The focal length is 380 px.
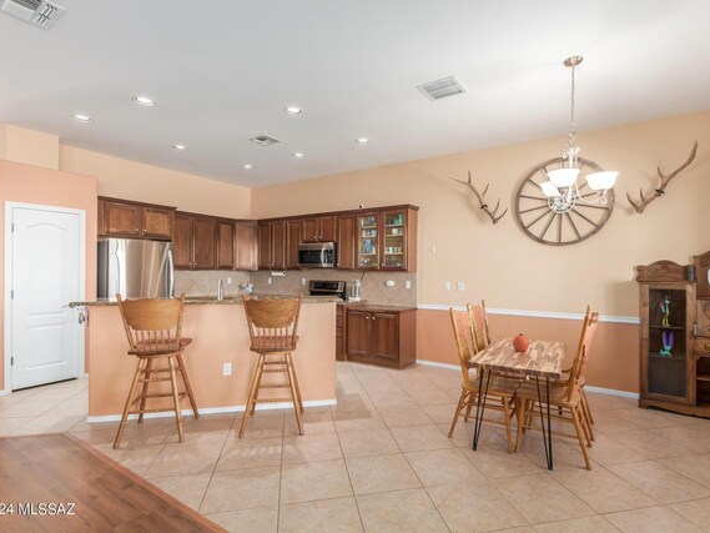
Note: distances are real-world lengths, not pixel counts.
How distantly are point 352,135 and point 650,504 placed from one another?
4202mm

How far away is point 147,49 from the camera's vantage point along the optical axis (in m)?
2.86

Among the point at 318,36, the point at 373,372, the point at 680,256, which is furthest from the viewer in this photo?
the point at 373,372

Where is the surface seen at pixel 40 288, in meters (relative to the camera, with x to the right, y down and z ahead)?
(-3.57, 0.26, 4.45)

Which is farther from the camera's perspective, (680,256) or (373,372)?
(373,372)

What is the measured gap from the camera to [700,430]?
314cm

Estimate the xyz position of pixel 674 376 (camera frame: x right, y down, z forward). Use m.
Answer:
(3.10, 1.07, 3.57)

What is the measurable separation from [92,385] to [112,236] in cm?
253

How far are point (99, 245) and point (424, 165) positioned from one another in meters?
4.47

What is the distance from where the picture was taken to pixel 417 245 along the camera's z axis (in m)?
5.51

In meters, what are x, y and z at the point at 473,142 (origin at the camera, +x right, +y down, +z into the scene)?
(1.50, -1.55, 4.71)

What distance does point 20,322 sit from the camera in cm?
431

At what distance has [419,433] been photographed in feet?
10.2

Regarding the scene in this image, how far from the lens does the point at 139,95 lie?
11.8 ft

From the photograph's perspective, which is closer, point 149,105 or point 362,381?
point 149,105

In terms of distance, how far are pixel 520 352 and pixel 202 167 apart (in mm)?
5369

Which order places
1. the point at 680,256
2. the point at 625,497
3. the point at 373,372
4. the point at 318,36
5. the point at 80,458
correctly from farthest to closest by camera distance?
the point at 373,372 > the point at 680,256 > the point at 318,36 > the point at 625,497 > the point at 80,458

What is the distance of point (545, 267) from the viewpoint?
4.50m

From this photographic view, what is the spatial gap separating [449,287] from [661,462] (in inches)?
116

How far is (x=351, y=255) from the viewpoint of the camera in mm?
5845

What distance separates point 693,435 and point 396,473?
2585mm

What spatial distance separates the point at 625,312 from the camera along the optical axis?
158 inches

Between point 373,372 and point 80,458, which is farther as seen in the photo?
point 373,372
